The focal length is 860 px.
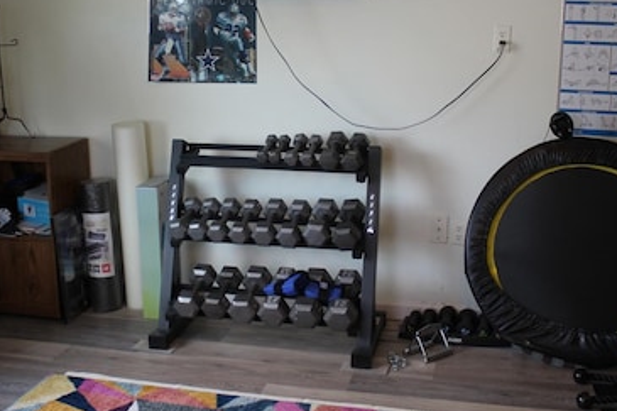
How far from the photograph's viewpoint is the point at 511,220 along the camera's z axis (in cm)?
361

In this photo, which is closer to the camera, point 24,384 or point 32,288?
point 24,384

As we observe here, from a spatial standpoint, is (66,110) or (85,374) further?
(66,110)

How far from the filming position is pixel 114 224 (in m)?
4.12

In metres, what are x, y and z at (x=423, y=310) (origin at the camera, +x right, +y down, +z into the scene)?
(0.52, 0.48, 3.99)

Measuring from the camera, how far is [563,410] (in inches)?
126

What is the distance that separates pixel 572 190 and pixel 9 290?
255 centimetres

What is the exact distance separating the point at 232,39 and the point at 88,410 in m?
1.76

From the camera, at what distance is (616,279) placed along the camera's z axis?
351 centimetres

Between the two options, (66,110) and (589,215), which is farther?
(66,110)

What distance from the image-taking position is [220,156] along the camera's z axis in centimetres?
384

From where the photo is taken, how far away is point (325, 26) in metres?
3.82

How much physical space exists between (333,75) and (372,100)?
0.68 ft

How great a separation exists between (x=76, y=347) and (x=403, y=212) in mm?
1571

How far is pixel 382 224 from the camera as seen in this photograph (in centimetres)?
399

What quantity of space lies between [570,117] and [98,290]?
2281mm

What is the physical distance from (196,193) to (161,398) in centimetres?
118

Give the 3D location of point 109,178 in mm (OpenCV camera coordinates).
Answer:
(-977, -132, 4154)

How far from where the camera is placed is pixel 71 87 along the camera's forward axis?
415 centimetres

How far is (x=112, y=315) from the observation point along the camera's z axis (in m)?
4.07

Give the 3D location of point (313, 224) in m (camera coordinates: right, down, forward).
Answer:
(0.02, 0.08, 3.60)
